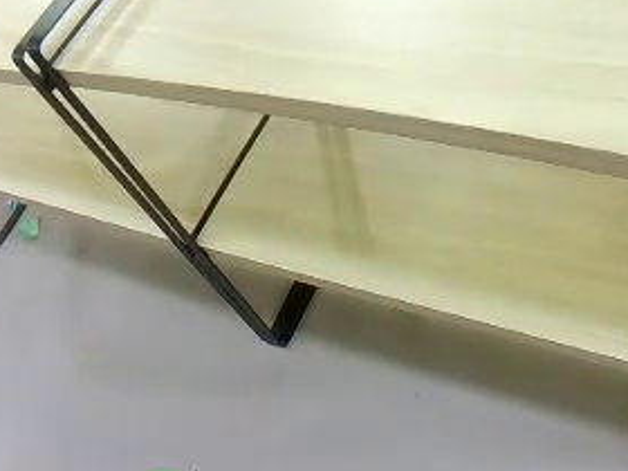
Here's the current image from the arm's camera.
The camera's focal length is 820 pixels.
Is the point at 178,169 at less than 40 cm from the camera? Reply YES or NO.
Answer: NO
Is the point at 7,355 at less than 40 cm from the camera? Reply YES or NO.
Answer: NO
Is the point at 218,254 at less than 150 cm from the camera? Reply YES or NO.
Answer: YES
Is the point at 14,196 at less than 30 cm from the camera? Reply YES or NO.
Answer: NO
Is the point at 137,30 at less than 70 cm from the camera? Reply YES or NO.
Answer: YES
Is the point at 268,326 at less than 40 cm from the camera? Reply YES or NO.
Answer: NO
